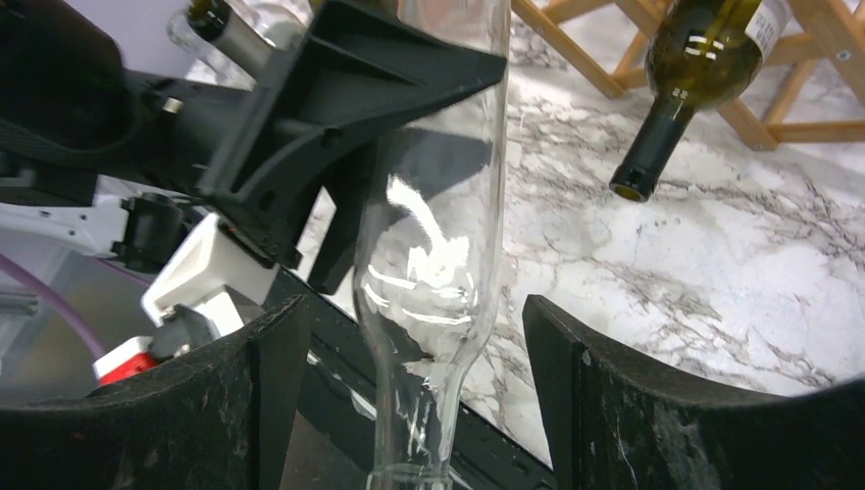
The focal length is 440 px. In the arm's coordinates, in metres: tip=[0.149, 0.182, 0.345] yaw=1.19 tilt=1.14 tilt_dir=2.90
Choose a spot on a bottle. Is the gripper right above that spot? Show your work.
Bottle: pixel (716, 38)
Spot straight below the gripper: (433, 309)
Error right in the image ≈ 0.154 m
Error up in the image ≈ 0.184 m
Image right, in the arm's axes = (cos(yaw), sin(yaw)) = (cos(1.19), sin(1.19)) = (0.372, 0.928)
Image up, in the arm's axes = (-sin(yaw), cos(yaw)) = (-0.928, 0.372)
Move = error right * image right + error up * image up = 0.154 * (0.372, 0.928) + 0.184 * (-0.928, 0.372) = (-0.113, 0.211) m
Target = tip + move = (0.149, 0.182) + (-0.113, 0.211) = (0.036, 0.393) m
Length of the move = sqrt((-0.113)^2 + 0.211^2) = 0.239 m
Lined up (within 0.02 m)? 0.239 >= 0.02, so no
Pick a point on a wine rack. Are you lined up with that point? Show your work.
Wine rack: pixel (830, 40)
Spot straight below the gripper: (433, 309)
Error right in the image ≈ 0.215 m
Error up in the image ≈ 0.172 m
Image right, in the arm's axes = (cos(yaw), sin(yaw)) = (cos(1.19), sin(1.19)) = (0.372, 0.928)
Image up, in the arm's axes = (-sin(yaw), cos(yaw)) = (-0.928, 0.372)
Move = error right * image right + error up * image up = 0.215 * (0.372, 0.928) + 0.172 * (-0.928, 0.372) = (-0.080, 0.264) m
Target = tip + move = (0.149, 0.182) + (-0.080, 0.264) = (0.069, 0.446) m
Length of the move = sqrt((-0.080)^2 + 0.264^2) = 0.276 m
Lined up (within 0.02 m)? 0.276 >= 0.02, so no
